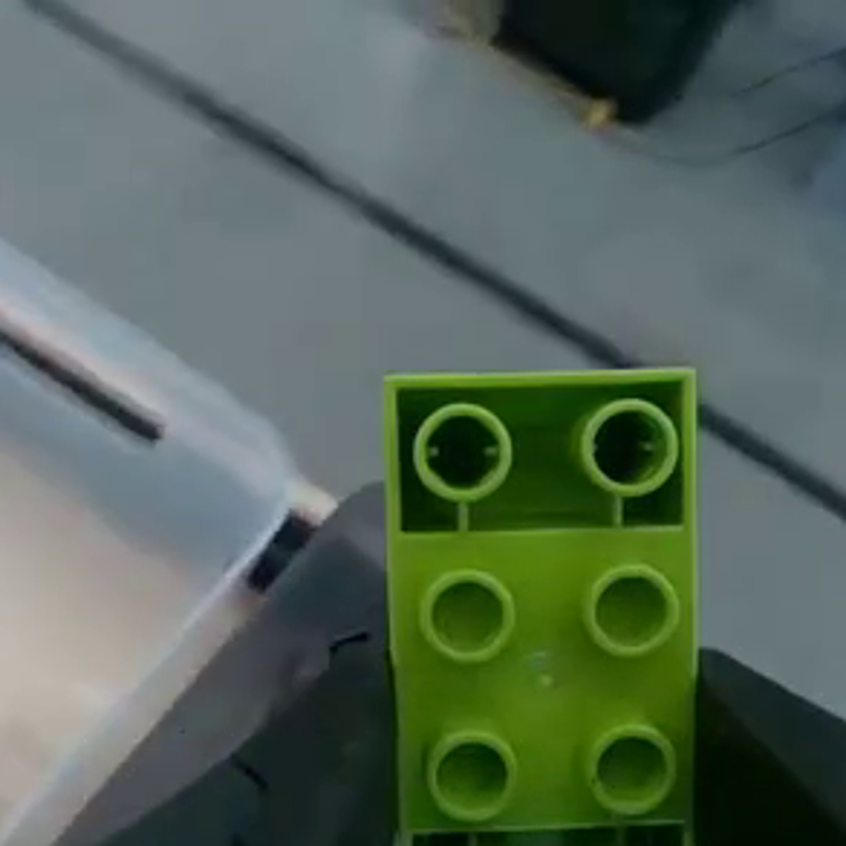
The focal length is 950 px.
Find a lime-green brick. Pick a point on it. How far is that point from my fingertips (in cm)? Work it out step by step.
Where the fingertips would meet: at (544, 683), depth ≈ 10.9 cm
Lime-green brick: at (547, 665), depth ≈ 9.6 cm
Ahead = object depth - fingertip depth = 9.6 - 10.9 = -1.3 cm
Right of the fingertips ≈ -0.1 cm
Down from the fingertips ≈ -0.4 cm
Distance = √(ahead² + right² + down²) = √((-1.3)² + (-0.1)² + (-0.4)²) = 1.4 cm
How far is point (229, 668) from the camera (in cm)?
18.9
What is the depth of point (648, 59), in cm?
243.7
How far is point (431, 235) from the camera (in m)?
1.995
